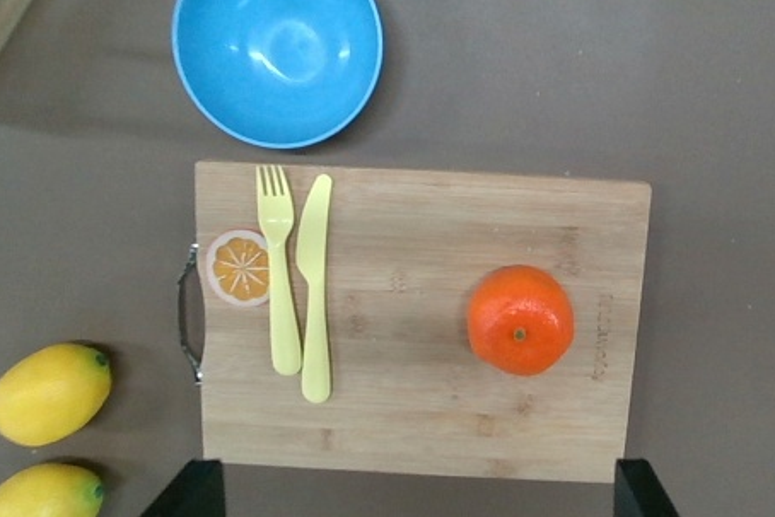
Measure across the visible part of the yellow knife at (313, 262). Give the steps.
True size ≈ 16.8 cm
Edge pixels: (312, 401), (314, 181)
Apparent size = sqrt((314 - 312)^2 + (401 - 181)^2) = 220 px
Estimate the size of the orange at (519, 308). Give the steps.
True size ≈ 7.4 cm
Edge pixels: (519, 265), (519, 374)
Apparent size = 374 - 265 = 109 px
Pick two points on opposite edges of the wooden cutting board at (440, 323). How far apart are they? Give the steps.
True size ≈ 32.4 cm
Edge pixels: (205, 311), (635, 333)
Apparent size = sqrt((635 - 205)^2 + (333 - 311)^2) = 431 px
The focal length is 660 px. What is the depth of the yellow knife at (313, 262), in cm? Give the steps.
Depth = focal length * true size / apparent size = 660 * 16.8 / 220 = 50.4 cm
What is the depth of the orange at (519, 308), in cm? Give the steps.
Depth = focal length * true size / apparent size = 660 * 7.4 / 109 = 44.8 cm
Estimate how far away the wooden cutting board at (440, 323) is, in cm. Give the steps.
Depth = focal length * true size / apparent size = 660 * 32.4 / 431 = 49.6 cm
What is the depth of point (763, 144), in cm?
48.5
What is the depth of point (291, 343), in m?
0.495
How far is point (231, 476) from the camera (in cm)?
53.6
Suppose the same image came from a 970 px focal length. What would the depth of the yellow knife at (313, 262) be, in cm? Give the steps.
Depth = focal length * true size / apparent size = 970 * 16.8 / 220 = 74.1 cm
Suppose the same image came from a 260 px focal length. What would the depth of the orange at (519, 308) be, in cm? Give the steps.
Depth = focal length * true size / apparent size = 260 * 7.4 / 109 = 17.7 cm
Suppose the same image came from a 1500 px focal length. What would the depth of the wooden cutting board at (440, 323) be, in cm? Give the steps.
Depth = focal length * true size / apparent size = 1500 * 32.4 / 431 = 112.8 cm
